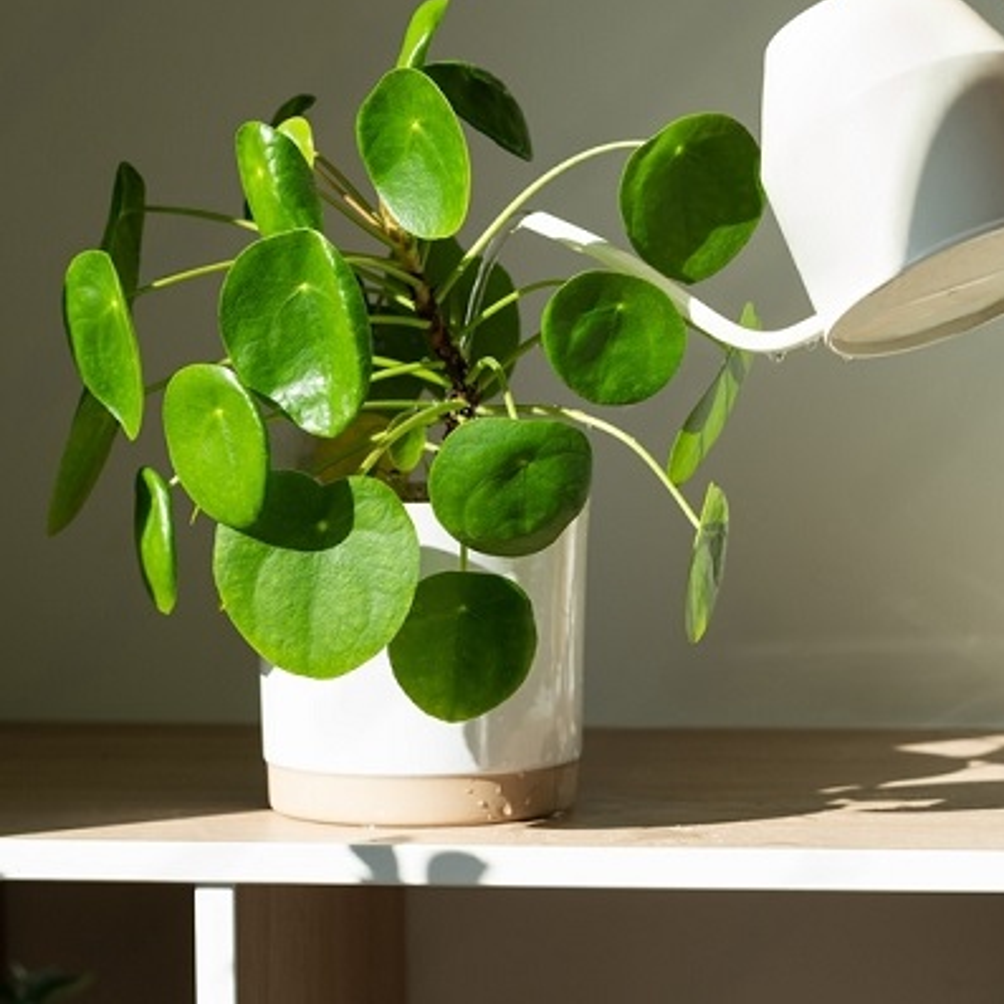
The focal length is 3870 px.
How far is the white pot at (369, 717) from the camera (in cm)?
145.0
